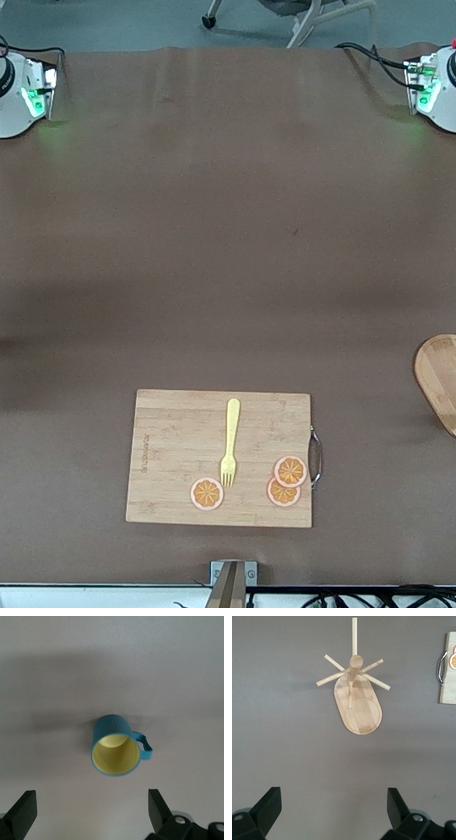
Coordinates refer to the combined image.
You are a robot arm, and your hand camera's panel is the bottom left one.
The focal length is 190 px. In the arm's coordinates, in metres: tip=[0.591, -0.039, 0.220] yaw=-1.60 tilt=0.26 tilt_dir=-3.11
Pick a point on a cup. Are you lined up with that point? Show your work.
Cup: at (115, 751)
Where the gripper would land: (96, 711)
Error right in the image ≈ 0.037 m
Error up in the image ≈ -0.083 m
Image right, in the arm's axes = (cos(yaw), sin(yaw)) = (cos(-1.60), sin(-1.60)) = (-0.029, -1.000)
Image up, in the arm's axes = (-sin(yaw), cos(yaw)) = (1.000, -0.029)
Move = error right · image right + error up · image up = 0.037 · (-0.029, -1.000) + (-0.083) · (1.000, -0.029) = (-0.084, -0.035) m
Goal = tip + move = (0.591, -0.039) + (-0.084, -0.035) = (0.507, -0.074) m
Distance to move = √((-0.084)² + (-0.035)²) = 0.091 m
Lined up (within 0.02 m)? 0.091 ≥ 0.02, so no
